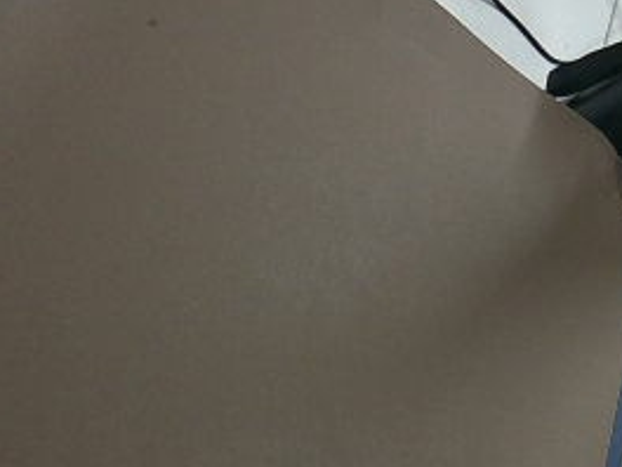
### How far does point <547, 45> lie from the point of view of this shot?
That's 75.4 centimetres.

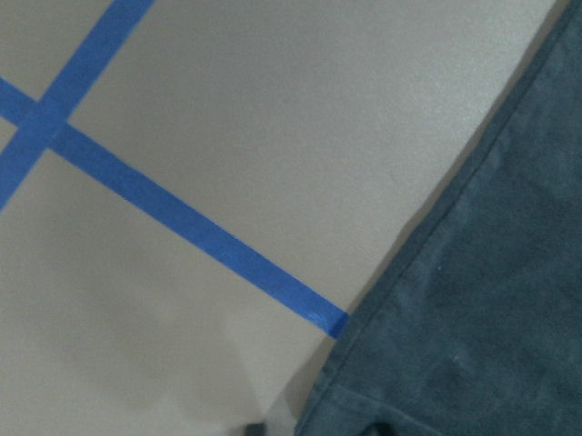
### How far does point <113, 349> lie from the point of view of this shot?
That's 14.2 centimetres.

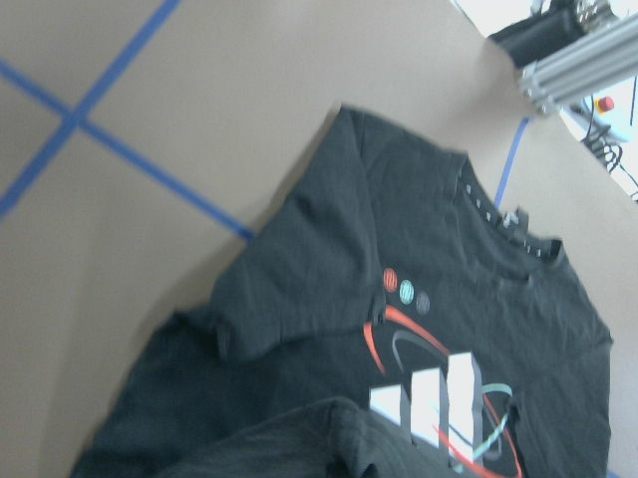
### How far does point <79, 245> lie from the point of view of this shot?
That's 32.2 centimetres.

